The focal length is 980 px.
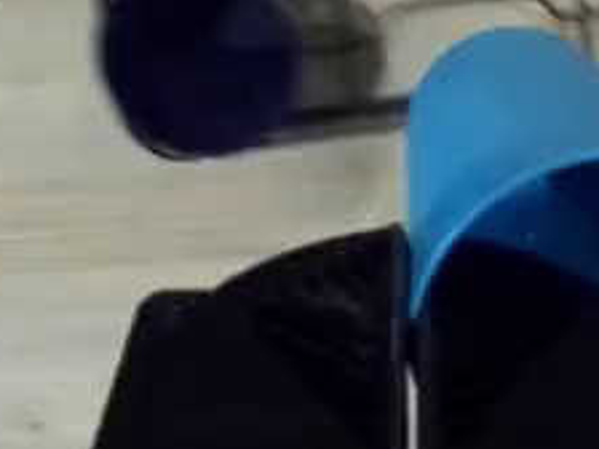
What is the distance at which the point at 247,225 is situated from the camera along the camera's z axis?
1.560 feet

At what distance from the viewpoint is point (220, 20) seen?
44.3 cm

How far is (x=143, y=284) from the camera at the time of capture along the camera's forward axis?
0.487m

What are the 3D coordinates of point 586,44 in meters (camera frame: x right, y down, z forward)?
(0.133, -0.083, 0.438)

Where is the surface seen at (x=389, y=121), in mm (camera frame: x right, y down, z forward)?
(42, -48, 454)

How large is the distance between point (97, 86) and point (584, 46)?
0.233 metres

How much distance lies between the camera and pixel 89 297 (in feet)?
1.615

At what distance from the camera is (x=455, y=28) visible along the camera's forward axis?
0.449 metres

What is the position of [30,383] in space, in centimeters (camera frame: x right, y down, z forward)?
(-13.0, 7.7, 50.1)

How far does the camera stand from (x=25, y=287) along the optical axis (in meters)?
0.497

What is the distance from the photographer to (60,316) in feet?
1.626

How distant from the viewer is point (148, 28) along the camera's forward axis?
390 millimetres

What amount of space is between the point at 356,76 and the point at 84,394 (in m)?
0.205

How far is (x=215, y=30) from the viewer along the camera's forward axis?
0.443m
